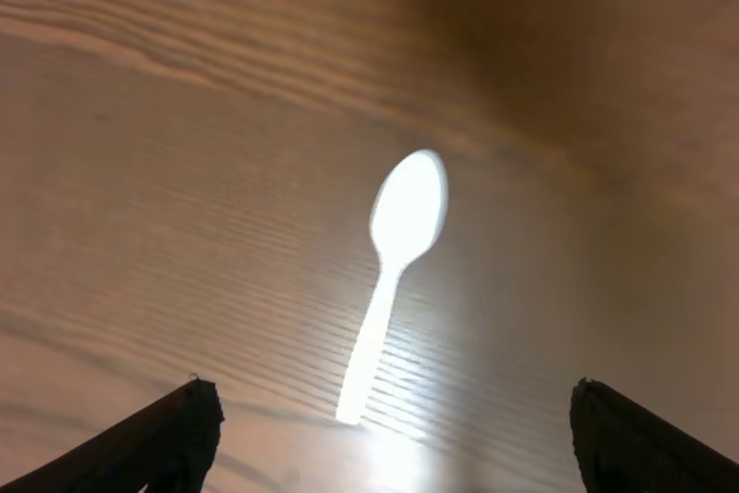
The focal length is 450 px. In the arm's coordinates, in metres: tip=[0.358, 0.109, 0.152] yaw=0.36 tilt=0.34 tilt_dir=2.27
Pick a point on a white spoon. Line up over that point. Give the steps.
White spoon: at (412, 193)
Where the gripper would land: (421, 268)
Gap right in the image ≈ -0.006 m
Gap up in the image ≈ 0.042 m
Image right, in the arm's axes = (cos(yaw), sin(yaw)) = (cos(0.36), sin(0.36)) = (0.936, 0.352)
Image up, in the arm's axes = (-sin(yaw), cos(yaw)) = (-0.352, 0.936)
Move = gap right · image right + gap up · image up = -0.006 · (0.936, 0.352) + 0.042 · (-0.352, 0.936) = (-0.020, 0.037) m
Target = tip + move = (0.358, 0.109) + (-0.020, 0.037) = (0.338, 0.146) m
Length of the move = √((-0.020)² + 0.037²) = 0.042 m
Lined up before the move (within 0.02 m)? 0.042 ≥ 0.02, so no
